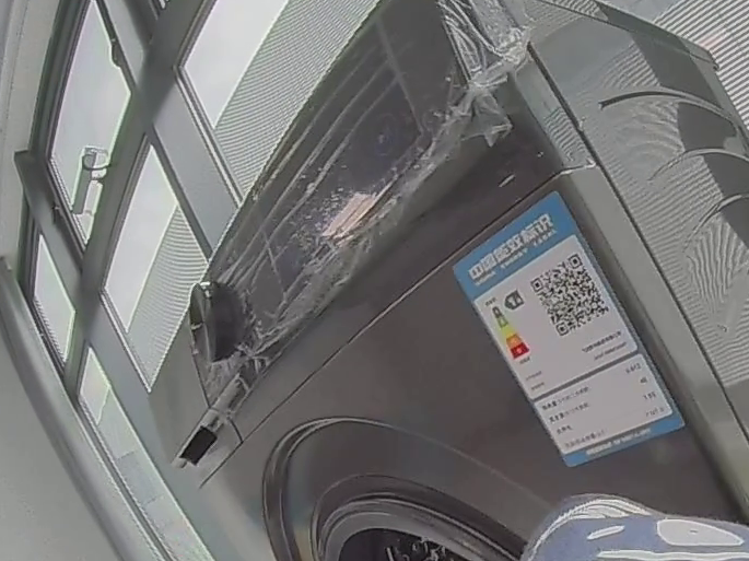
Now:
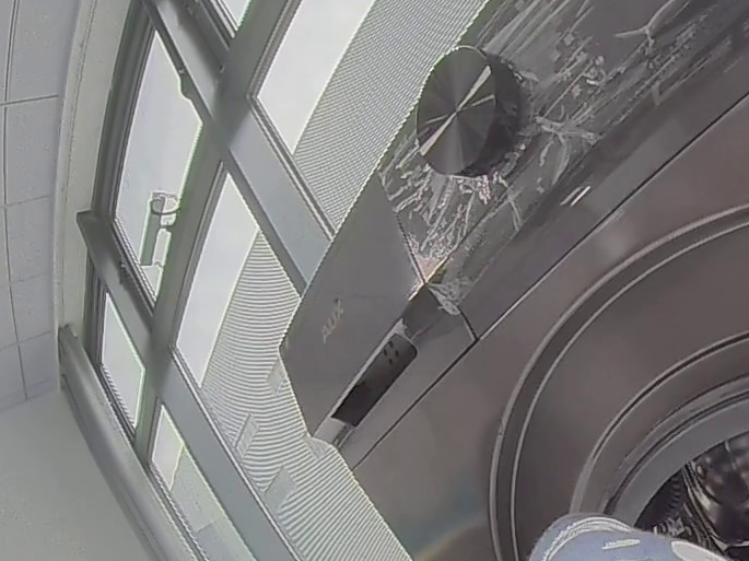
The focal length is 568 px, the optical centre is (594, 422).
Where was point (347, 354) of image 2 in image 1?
[183, 424]
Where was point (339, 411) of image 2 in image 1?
[184, 454]
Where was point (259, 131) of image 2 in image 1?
[184, 104]
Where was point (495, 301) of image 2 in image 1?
[247, 423]
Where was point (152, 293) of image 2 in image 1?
[83, 238]
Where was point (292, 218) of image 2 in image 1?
[207, 192]
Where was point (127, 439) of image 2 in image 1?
[56, 372]
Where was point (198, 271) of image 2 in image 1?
[124, 229]
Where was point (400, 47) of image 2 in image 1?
[309, 45]
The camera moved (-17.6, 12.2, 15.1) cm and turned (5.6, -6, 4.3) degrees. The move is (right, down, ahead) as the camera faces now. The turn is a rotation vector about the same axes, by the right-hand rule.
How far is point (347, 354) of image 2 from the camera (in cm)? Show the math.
Same point in image 1: (183, 424)
Lens distortion: too large to triangulate
Depth by eye ≈ 35.5 cm
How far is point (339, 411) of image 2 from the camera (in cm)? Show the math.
Same point in image 1: (184, 454)
Lens distortion: too large to triangulate
Depth by eye ≈ 38.9 cm
